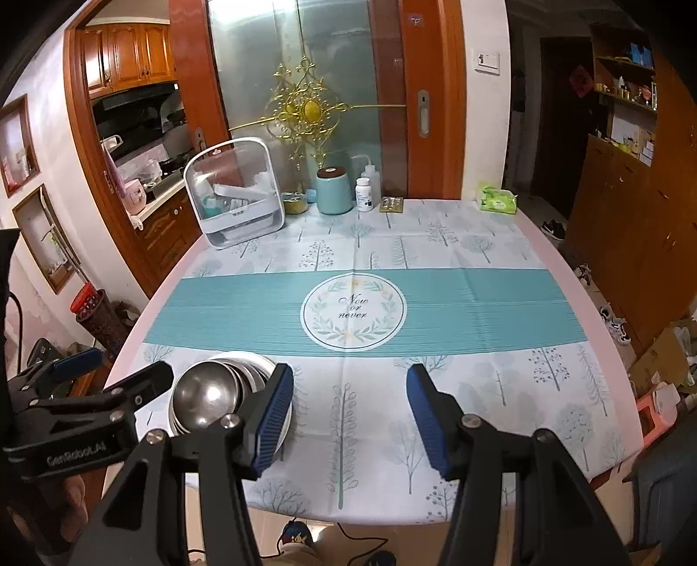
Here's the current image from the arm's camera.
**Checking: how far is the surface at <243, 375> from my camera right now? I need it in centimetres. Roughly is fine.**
Around 34 cm

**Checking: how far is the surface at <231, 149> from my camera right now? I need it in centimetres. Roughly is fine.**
Around 60 cm

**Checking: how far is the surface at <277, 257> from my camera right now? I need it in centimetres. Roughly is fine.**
Around 65 cm

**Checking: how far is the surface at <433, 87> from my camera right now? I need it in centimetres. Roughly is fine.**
Around 58 cm

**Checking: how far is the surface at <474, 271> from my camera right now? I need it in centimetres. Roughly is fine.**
Around 55 cm

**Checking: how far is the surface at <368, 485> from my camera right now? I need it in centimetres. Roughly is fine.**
Around 28 cm

